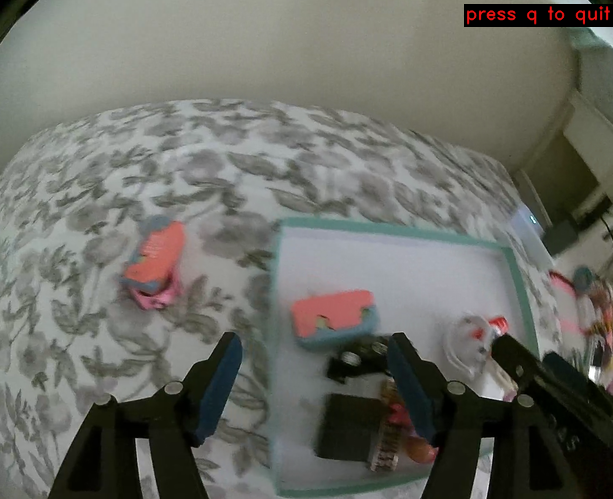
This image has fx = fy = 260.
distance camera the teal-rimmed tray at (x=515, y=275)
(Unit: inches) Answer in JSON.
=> {"value_in": 10.0}
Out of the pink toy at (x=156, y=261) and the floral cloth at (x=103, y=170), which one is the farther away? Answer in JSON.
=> {"value": "floral cloth"}
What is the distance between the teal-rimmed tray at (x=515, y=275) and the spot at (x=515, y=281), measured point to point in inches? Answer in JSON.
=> {"value_in": 0.3}
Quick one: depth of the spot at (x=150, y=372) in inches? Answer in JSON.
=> {"value_in": 7.0}
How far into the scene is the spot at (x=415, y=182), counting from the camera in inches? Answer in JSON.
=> {"value_in": 13.4}
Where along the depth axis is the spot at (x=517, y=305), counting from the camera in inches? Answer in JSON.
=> {"value_in": 9.6}
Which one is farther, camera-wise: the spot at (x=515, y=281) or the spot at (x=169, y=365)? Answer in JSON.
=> {"value": "spot at (x=515, y=281)"}
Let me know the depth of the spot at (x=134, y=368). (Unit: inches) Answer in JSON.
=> {"value_in": 7.0}
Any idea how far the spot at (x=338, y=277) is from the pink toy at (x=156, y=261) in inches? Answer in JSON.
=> {"value_in": 6.7}
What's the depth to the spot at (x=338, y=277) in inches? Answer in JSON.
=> {"value_in": 9.7}
